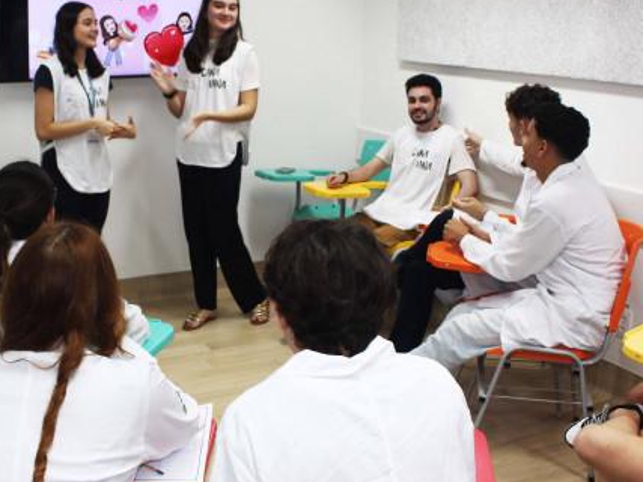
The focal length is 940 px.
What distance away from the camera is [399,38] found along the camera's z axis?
17.0 ft

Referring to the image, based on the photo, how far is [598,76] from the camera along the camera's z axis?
4.01 meters

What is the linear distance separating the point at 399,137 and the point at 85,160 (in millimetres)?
1596

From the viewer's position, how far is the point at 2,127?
15.1ft

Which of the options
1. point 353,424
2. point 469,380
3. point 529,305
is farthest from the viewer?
point 469,380

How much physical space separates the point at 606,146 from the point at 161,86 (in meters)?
2.09

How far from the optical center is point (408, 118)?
5.21m

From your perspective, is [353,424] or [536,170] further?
[536,170]

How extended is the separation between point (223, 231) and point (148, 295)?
2.48ft

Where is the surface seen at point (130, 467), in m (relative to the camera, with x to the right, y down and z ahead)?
(-0.36, 0.42, 1.74)

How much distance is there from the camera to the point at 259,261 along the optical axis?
221 inches

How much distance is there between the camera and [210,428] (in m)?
2.07

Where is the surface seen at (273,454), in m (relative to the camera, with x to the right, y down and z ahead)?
(-0.07, 0.33, 1.45)

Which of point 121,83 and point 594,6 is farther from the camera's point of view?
point 121,83

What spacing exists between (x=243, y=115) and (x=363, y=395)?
323 cm

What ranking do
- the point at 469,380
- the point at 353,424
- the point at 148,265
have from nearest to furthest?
the point at 353,424 < the point at 469,380 < the point at 148,265

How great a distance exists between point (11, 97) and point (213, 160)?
1.07m

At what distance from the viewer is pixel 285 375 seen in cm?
150

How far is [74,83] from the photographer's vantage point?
418 cm

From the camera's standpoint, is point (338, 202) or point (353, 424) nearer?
point (353, 424)

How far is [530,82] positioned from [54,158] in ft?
7.30

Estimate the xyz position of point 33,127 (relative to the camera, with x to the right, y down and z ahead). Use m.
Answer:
(-1.46, -0.58, 4.69)

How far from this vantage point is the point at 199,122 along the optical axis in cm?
456
